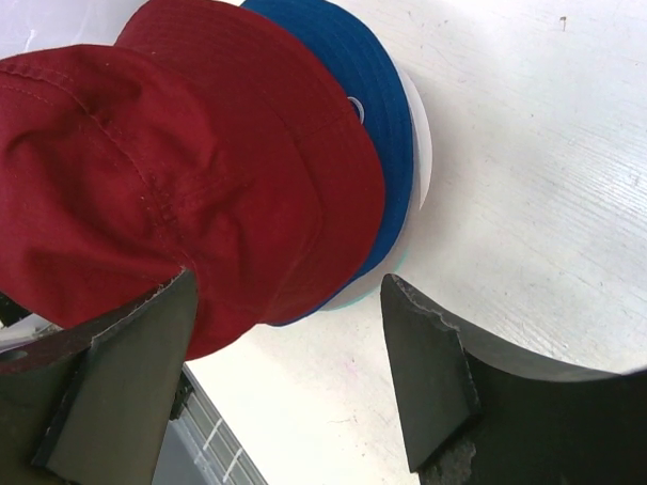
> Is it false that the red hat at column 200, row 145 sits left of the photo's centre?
no
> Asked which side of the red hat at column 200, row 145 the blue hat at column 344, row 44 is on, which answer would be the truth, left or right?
right
